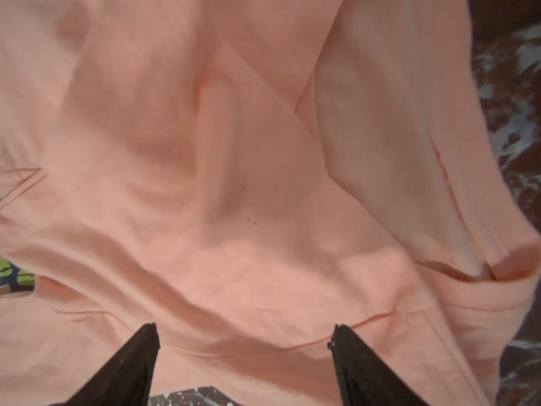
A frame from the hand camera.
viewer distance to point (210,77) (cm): 11
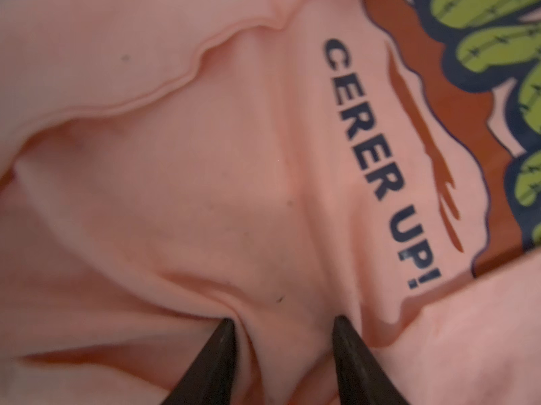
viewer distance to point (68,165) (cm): 9
